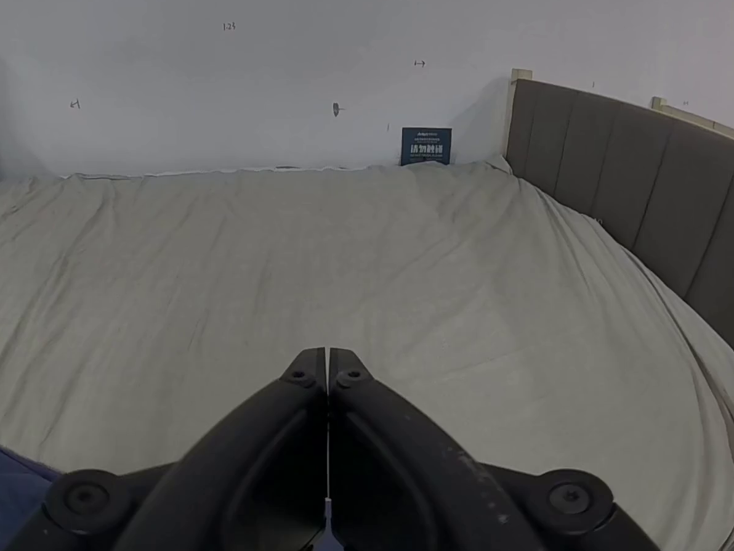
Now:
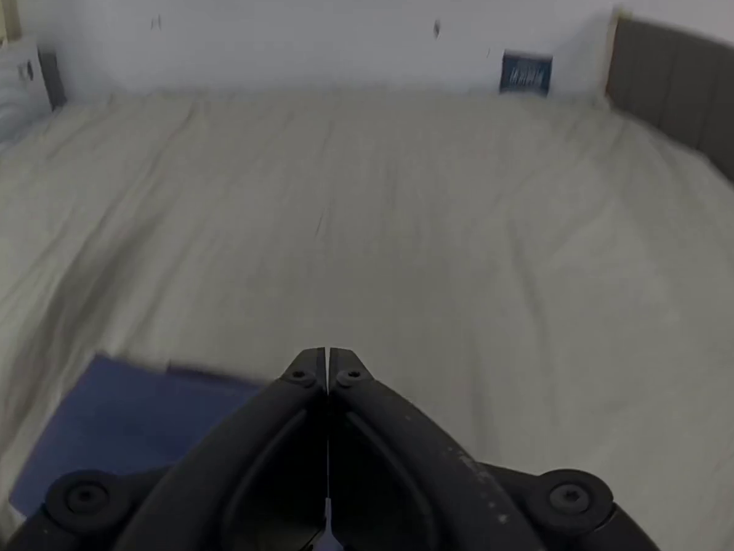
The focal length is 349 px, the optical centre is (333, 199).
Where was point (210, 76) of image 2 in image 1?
[126, 159]
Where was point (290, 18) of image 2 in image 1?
[198, 105]
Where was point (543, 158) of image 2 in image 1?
[417, 247]
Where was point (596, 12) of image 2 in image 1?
[495, 77]
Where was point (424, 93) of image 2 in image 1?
[320, 177]
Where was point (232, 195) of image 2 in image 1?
[126, 302]
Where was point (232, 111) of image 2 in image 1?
[139, 205]
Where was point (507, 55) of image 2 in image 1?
[407, 130]
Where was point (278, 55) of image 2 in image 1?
[187, 140]
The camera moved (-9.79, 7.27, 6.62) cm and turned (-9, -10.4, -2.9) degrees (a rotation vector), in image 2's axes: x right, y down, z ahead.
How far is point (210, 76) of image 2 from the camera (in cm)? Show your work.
Same point in image 1: (126, 159)
Lens distortion: too large to triangulate
Estimated depth ≈ 115.2 cm
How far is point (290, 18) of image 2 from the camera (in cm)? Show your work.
Same point in image 1: (198, 105)
Lens distortion: too large to triangulate
Estimated depth ≈ 101.8 cm
